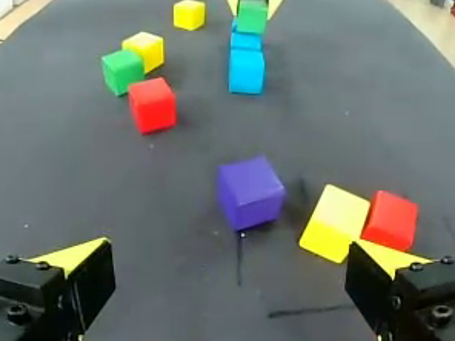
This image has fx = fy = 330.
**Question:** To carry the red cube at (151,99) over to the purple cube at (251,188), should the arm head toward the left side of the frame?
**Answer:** no

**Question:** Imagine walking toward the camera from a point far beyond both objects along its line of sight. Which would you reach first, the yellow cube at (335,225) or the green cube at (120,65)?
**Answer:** the green cube

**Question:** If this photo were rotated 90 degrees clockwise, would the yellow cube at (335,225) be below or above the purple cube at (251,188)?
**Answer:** below

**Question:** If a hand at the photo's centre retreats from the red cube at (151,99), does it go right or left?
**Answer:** right

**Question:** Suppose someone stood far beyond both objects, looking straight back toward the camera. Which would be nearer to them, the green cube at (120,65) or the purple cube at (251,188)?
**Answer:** the green cube

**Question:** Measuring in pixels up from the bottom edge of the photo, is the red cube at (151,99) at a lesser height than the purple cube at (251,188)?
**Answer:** no

